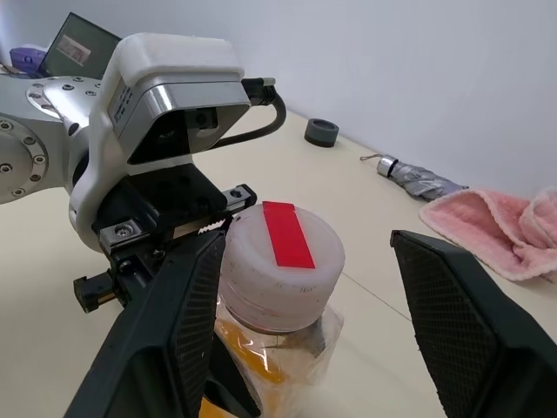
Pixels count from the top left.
[INFO] more remote of the spot at column 381, row 157 and the spot at column 36, row 112: The spot at column 381, row 157
[INFO] nearer the camera, the spot at column 231, row 116 or the spot at column 421, row 252: The spot at column 421, row 252
[INFO] farther from camera (the spot at column 180, row 229 vs the spot at column 533, row 208): The spot at column 533, row 208
[INFO] the spot at column 284, row 210 distance from lens: 6 inches
[INFO] the spot at column 231, row 116 to the spot at column 381, row 157 straight line: 21 inches
[INFO] 3D dist the spot at column 180, row 229 to the spot at column 421, row 252: 4 inches
